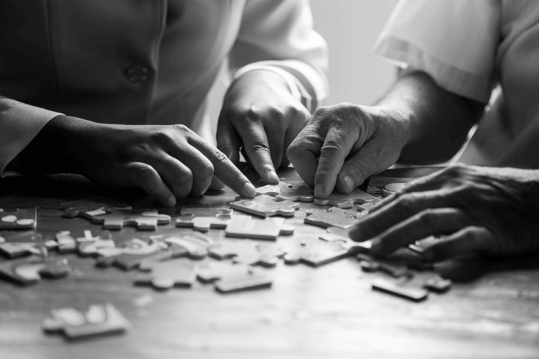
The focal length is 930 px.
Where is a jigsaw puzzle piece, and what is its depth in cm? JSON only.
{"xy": [86, 321], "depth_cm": 58.1}
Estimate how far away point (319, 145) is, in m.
0.867
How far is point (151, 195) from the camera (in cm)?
79.5
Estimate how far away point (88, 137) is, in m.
0.829
